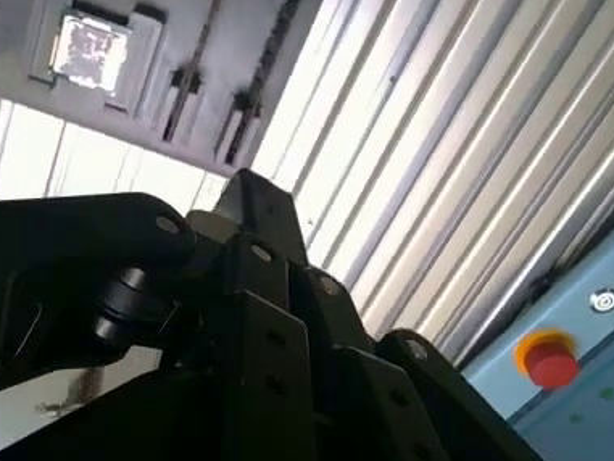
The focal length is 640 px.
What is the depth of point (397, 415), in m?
0.087
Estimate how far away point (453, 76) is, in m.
0.351
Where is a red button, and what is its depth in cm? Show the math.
Pixel: (548, 360)
Edges: (540, 343), (563, 388)
Size in pixels = sqrt((563 - 540)^2 + (388 - 343)^2) = 51 px
Real size ≈ 3.1 cm
Depth = focal length * real size / size in pixels = 640 * 3.1 / 51 = 38.9 cm
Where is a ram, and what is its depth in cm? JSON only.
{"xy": [282, 5], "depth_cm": 32.8}
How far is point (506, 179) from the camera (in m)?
0.381
